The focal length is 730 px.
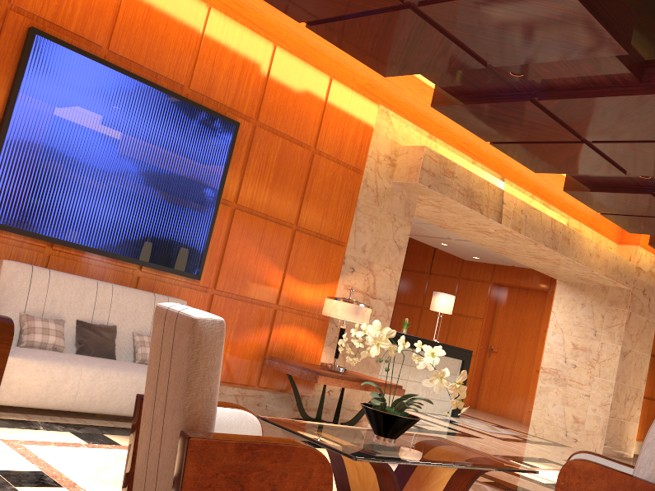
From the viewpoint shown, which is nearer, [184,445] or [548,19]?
[184,445]

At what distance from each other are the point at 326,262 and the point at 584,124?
9.15ft

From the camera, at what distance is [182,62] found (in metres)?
6.06

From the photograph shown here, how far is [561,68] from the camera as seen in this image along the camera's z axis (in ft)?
18.9

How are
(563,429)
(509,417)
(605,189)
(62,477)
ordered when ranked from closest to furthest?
(62,477) < (605,189) < (563,429) < (509,417)

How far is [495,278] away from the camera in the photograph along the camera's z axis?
51.3ft

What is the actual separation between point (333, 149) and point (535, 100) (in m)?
2.08

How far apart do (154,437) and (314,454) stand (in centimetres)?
61

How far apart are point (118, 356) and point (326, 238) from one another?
2737 millimetres

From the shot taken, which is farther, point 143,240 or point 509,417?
point 509,417

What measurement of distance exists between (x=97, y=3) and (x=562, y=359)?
10.2 m

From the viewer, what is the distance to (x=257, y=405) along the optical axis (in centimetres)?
711

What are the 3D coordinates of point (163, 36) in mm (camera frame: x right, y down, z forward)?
(-1350, -1720, 5910)

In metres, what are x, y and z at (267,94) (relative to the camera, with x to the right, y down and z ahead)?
(-0.56, -1.41, 6.76)

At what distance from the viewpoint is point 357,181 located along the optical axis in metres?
7.78

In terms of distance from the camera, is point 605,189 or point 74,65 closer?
point 74,65

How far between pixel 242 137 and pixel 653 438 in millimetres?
4057

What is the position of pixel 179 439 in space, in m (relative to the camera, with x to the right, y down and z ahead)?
(-0.49, 0.64, 2.42)

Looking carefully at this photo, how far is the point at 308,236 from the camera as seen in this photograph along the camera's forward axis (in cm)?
732

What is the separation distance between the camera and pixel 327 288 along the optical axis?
7.59 meters

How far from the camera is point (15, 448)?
12.6 feet

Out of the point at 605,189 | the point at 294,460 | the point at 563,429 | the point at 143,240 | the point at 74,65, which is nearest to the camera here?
the point at 294,460

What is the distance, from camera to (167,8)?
233 inches
